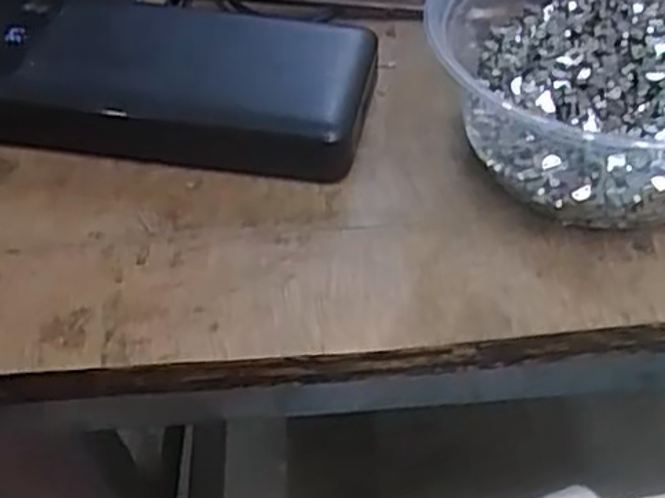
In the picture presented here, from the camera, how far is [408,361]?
28.0 centimetres

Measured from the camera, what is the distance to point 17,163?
348 mm

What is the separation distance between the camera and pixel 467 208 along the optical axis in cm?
32.2

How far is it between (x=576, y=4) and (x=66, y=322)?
22.3cm

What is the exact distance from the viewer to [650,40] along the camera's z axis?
12.55 inches

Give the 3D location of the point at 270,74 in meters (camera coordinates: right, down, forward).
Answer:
(-0.023, -0.065, 0.333)

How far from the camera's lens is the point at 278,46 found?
344 mm

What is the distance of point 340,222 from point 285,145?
3.5cm

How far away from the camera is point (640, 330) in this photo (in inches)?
11.03

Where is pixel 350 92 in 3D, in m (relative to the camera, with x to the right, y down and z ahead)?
(0.007, -0.058, 0.332)

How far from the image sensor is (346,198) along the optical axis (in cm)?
32.5

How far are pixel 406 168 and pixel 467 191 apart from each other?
24mm

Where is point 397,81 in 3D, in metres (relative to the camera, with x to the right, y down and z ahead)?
(0.028, -0.072, 0.382)

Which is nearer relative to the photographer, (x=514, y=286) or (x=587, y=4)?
(x=514, y=286)

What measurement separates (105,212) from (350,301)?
0.321 ft

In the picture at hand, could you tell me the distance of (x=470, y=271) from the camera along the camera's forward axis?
11.67 inches

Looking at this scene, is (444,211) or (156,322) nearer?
(156,322)

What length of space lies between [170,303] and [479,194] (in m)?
0.118

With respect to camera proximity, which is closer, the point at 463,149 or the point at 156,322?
the point at 156,322

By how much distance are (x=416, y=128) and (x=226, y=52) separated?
79 millimetres

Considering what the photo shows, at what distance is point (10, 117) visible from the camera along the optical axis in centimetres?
34.2
